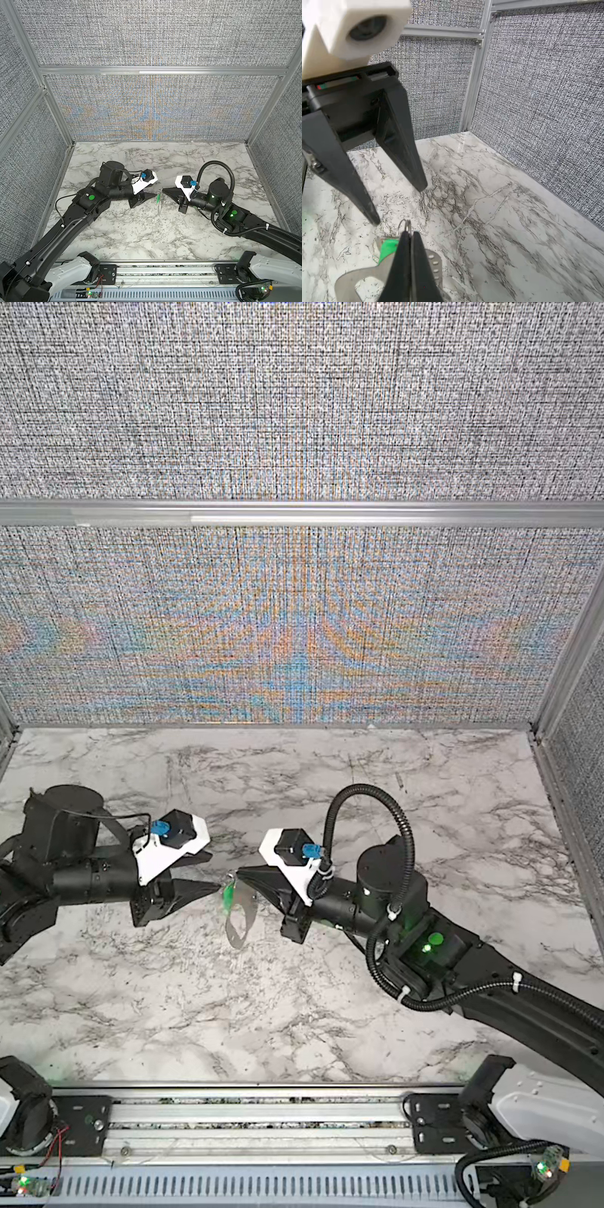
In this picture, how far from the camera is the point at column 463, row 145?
75.7cm

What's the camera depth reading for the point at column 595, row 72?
51.9cm

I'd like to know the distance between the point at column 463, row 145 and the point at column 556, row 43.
41.3cm

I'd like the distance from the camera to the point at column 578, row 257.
45.2cm

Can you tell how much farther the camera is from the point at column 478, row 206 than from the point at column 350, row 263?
19.5cm

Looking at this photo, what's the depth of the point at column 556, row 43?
56.6cm

